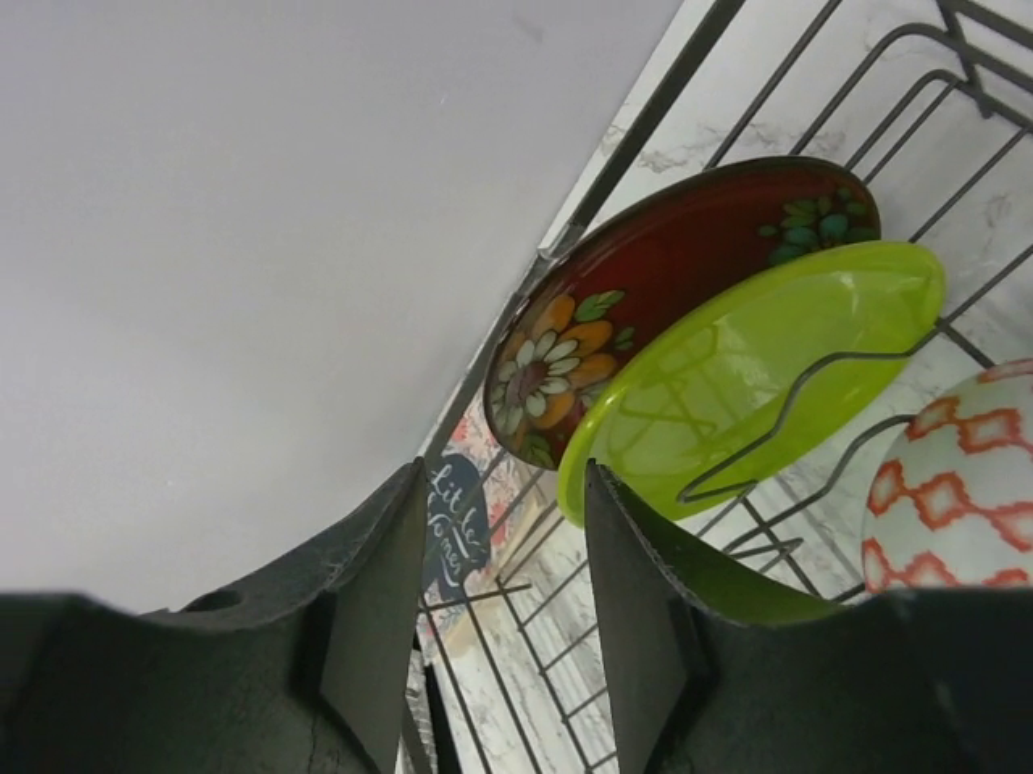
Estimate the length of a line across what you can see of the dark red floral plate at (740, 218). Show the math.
Physical size ≈ 13.8 cm
Edge pixels: (486, 412), (832, 165)
Size in the image = √((832 − 486)² + (412 − 165)²) = 425 px
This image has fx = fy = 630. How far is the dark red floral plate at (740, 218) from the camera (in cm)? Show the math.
Depth = focal length × physical size ÷ size in the image = 630 × 13.8 ÷ 425 = 20.5 cm
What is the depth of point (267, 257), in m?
0.34
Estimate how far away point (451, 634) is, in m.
0.47
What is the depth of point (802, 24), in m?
0.29
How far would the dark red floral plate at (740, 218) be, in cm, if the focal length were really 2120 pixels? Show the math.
Depth = focal length × physical size ÷ size in the image = 2120 × 13.8 ÷ 425 = 68.8 cm
